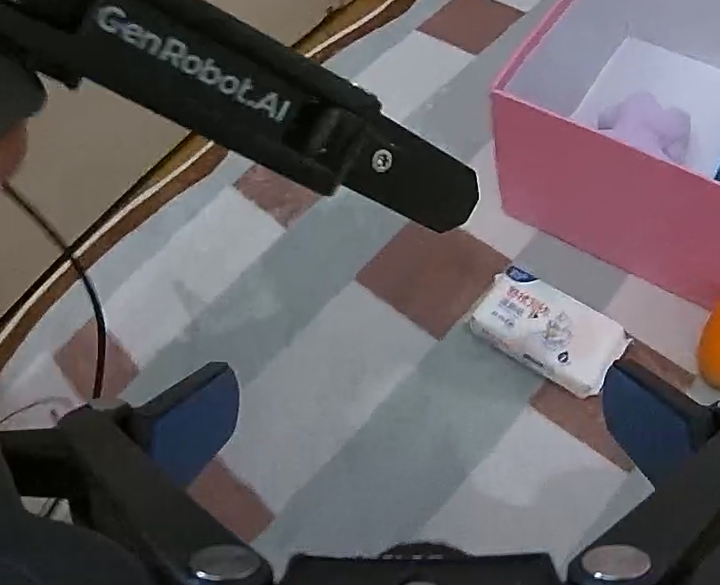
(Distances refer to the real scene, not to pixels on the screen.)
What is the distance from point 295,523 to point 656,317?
232 millimetres

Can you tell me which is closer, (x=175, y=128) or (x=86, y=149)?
(x=86, y=149)

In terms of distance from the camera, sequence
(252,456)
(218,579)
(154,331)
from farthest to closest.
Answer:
(154,331), (252,456), (218,579)

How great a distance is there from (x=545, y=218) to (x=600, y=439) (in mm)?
135

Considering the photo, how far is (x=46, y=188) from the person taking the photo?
43.3 centimetres

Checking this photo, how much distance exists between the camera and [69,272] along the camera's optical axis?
46.1 centimetres

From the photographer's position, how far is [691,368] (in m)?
0.334

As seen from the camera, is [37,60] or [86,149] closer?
[37,60]

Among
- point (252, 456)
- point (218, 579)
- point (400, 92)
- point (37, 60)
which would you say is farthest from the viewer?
point (400, 92)

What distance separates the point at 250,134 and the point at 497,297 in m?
0.247

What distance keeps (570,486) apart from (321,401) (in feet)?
0.477

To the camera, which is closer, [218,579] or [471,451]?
[218,579]

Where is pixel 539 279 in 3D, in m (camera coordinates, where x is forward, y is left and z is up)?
(0.359, -0.100, 0.007)

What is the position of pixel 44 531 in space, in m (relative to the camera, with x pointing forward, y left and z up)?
(0.063, 0.034, -0.026)

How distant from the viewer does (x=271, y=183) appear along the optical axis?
0.462 metres

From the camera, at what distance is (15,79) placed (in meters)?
0.118

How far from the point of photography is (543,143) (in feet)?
1.067

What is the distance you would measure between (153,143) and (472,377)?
299 mm

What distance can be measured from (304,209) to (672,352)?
25.2 centimetres

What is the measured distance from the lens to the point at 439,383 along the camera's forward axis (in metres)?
0.365

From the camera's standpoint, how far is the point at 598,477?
0.320 m

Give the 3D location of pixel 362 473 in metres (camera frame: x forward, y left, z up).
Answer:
(0.350, 0.000, -0.098)

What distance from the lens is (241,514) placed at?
13.79 inches
